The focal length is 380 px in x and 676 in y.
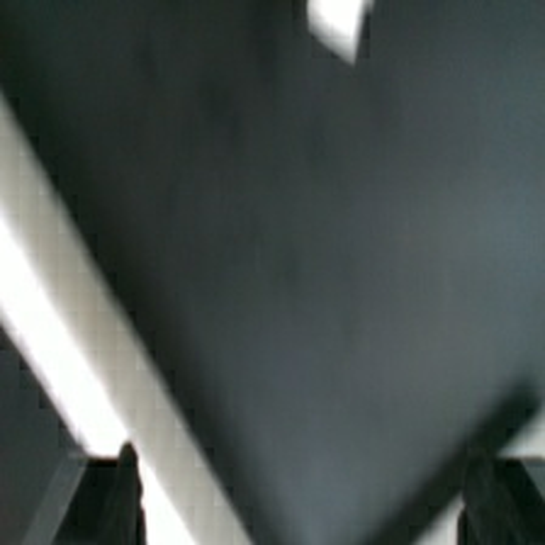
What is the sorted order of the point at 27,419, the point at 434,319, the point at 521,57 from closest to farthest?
the point at 521,57 < the point at 434,319 < the point at 27,419

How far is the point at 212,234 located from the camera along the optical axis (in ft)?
0.607

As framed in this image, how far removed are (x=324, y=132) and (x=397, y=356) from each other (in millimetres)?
73

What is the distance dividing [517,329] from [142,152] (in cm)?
18.3

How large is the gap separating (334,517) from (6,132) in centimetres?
19.6

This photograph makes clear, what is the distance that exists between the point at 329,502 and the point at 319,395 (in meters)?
0.038

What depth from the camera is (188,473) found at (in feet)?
0.650

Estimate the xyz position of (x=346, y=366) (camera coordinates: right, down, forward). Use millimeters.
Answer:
(35, 28, 194)

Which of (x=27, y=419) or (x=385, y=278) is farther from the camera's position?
(x=27, y=419)

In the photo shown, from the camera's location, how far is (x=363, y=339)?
190 millimetres

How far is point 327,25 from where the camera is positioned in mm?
162

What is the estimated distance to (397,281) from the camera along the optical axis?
18.3 centimetres

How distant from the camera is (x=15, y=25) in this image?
172mm

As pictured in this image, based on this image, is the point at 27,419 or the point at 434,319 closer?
the point at 434,319

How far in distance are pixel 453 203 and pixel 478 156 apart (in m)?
0.015

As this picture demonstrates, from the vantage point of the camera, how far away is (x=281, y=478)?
0.686 feet

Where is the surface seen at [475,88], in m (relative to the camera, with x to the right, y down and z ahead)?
(0.085, -0.043, 0.164)

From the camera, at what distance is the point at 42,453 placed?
215mm

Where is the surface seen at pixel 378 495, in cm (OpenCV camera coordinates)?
(5.5, 6.9, 20.8)

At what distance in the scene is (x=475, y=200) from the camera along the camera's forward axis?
0.173 meters

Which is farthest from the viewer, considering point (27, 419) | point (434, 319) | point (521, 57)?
point (27, 419)

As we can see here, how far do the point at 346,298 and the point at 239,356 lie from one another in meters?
0.057
